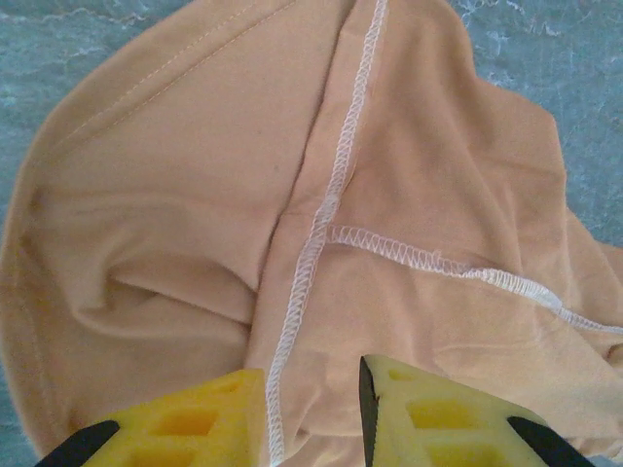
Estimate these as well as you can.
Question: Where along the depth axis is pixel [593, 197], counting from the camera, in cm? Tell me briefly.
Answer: Pixel [593, 197] is at a depth of 24.7 cm.

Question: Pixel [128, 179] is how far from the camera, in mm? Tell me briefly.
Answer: Relative to the camera, pixel [128, 179] sits at a depth of 127 mm.

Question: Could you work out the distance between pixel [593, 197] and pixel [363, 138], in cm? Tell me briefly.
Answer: The distance from pixel [593, 197] to pixel [363, 138] is 18.4 cm.

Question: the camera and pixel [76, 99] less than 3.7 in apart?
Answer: no

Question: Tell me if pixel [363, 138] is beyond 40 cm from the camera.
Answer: no

